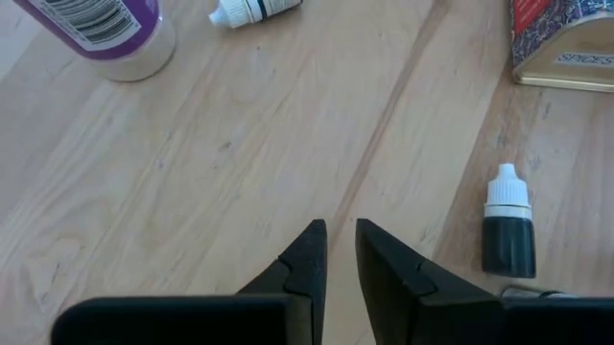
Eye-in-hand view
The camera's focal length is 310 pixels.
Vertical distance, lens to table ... 5.8 inches
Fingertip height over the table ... 1.4 inches
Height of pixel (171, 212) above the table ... 0.0 inches
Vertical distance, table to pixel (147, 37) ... 0.8 inches
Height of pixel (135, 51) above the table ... 0.8 inches
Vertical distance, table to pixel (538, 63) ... 0.7 inches
